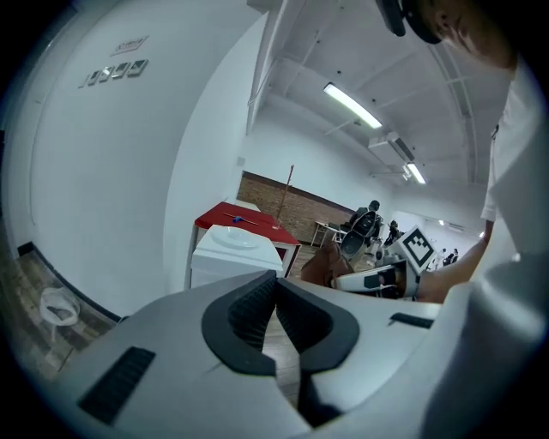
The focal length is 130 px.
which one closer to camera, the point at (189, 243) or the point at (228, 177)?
The point at (189, 243)

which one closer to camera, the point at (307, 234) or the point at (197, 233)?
The point at (197, 233)

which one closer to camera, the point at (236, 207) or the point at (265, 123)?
The point at (236, 207)

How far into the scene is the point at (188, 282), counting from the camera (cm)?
Around 82cm

